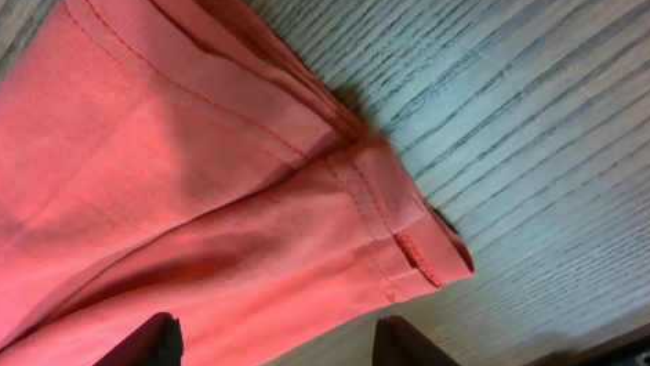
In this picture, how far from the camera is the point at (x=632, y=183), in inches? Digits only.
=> 7.0
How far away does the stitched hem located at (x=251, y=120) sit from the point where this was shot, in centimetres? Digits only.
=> 13.5
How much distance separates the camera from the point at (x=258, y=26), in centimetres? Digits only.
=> 12.4
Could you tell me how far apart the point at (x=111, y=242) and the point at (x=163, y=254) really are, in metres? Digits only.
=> 0.019
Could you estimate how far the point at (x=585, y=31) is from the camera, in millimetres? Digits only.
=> 138
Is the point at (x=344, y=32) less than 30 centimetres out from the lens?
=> yes
